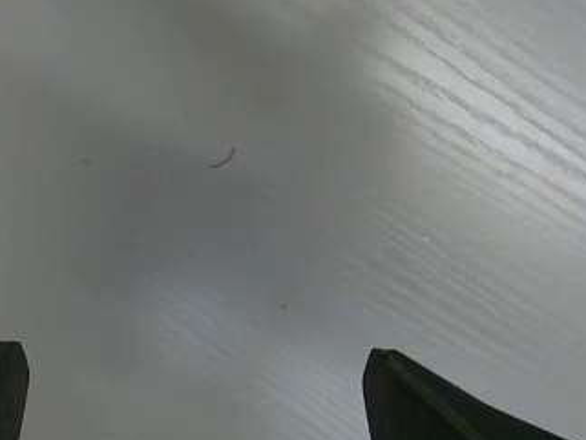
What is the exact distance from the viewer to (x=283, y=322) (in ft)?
0.865

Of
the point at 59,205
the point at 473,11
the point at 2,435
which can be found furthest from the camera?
the point at 59,205

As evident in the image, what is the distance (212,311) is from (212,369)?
0.93 inches

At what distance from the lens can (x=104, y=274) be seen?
10.35 inches

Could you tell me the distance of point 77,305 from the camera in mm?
266

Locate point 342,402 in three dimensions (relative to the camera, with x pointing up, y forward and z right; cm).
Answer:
(-6.9, 27.0, 1.8)

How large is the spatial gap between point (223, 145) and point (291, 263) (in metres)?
0.048

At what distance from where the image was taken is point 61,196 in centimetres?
25.7

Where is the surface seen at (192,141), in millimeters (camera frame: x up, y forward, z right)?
(27, 251, -35)

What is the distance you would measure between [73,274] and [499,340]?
0.156 m

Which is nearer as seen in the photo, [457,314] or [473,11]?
[473,11]

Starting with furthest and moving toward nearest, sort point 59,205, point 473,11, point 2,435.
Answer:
point 59,205, point 473,11, point 2,435

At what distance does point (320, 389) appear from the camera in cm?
26.9

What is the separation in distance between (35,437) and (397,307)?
15.5 cm

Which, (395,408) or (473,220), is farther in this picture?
(473,220)

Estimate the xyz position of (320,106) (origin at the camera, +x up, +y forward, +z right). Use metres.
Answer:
(0.038, 0.246, 0.009)

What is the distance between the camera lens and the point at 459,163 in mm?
248

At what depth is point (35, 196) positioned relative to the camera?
25.7cm

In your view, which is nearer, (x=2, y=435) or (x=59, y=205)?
(x=2, y=435)

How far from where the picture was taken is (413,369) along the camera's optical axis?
0.131 m

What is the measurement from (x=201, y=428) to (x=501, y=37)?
0.175 metres

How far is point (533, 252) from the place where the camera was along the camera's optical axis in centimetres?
25.4

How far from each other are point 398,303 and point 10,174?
0.489 ft
